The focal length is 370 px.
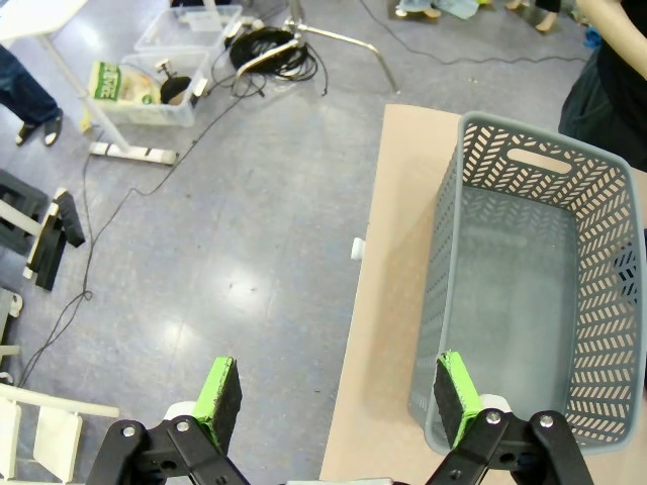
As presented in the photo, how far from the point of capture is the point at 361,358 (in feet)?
1.226

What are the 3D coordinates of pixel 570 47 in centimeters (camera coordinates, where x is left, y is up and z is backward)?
(-155.8, 123.8, -168.9)

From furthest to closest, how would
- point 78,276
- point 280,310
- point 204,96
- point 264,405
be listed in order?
point 204,96 > point 78,276 > point 280,310 > point 264,405

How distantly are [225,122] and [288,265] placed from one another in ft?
2.421

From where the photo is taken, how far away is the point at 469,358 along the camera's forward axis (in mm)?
364

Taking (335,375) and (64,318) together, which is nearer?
(335,375)

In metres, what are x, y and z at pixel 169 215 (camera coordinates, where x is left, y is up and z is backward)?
(0.633, 0.121, -1.427)

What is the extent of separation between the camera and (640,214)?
11.14 inches

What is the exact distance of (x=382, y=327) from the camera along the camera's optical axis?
383 mm

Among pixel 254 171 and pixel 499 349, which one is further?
pixel 254 171

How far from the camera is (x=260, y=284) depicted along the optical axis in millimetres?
1302

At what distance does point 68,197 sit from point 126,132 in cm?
43.9

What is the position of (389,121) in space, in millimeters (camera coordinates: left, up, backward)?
(-90, 165, -468)

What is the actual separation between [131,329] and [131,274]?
0.750ft

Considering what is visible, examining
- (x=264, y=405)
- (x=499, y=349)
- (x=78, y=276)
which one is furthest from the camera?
(x=78, y=276)

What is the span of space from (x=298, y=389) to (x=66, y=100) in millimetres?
2159

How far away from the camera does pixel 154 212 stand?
56.71 inches

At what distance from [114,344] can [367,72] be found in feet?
5.344

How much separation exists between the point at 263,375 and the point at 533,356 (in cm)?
98.8

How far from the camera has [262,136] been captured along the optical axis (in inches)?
59.79

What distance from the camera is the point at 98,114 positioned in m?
1.254

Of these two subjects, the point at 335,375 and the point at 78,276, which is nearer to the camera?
the point at 335,375

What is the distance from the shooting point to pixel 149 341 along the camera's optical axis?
49.16 inches
